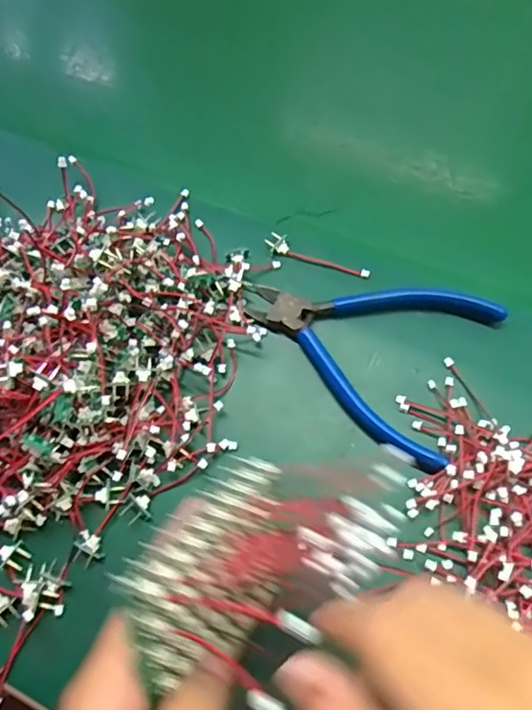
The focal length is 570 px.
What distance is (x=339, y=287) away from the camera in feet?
1.15

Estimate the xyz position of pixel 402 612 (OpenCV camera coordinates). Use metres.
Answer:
(0.045, 0.084, 0.186)

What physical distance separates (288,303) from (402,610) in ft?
0.63

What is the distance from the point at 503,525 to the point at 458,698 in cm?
13.4

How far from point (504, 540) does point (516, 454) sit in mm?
44

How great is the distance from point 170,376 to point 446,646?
0.20 meters

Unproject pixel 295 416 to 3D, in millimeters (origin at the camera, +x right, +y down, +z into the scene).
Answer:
(17, 34, 320)

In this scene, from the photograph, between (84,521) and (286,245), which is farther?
(286,245)

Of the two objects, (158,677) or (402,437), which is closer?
(158,677)

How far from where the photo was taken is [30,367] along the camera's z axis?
28.9 centimetres

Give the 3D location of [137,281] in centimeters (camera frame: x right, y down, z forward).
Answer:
(-7.8, -4.4, 34.6)

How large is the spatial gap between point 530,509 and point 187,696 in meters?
0.18

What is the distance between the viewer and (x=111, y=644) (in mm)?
205

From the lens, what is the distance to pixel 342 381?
317 mm

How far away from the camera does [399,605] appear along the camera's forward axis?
188 millimetres

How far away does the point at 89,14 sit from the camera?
3.650 feet

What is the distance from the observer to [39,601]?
28.2 centimetres

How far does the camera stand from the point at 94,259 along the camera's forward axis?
32.4cm

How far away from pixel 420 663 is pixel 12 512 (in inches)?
8.50

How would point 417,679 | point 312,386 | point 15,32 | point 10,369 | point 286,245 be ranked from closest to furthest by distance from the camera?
point 417,679 < point 10,369 < point 312,386 < point 286,245 < point 15,32

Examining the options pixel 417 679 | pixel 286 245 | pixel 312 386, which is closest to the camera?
pixel 417 679

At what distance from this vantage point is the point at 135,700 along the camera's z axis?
0.20 m

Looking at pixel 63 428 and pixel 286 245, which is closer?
pixel 63 428
